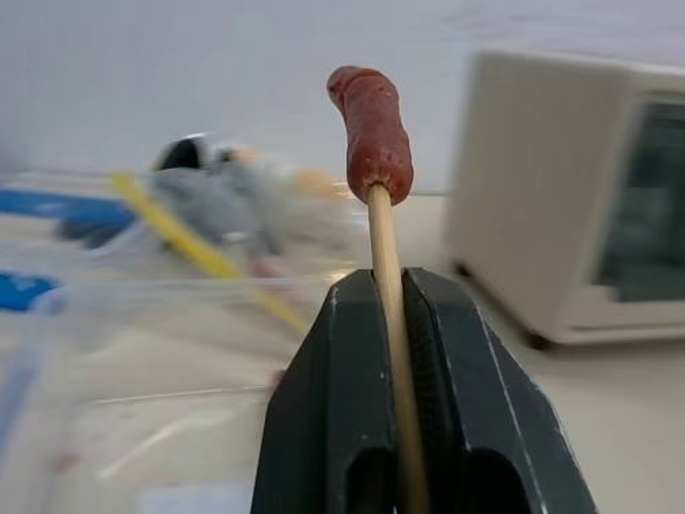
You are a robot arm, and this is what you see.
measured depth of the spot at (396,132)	0.125 meters
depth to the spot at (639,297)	0.336 meters
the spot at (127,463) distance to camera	0.228 meters
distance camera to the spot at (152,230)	0.382 meters
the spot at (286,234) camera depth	0.381 meters
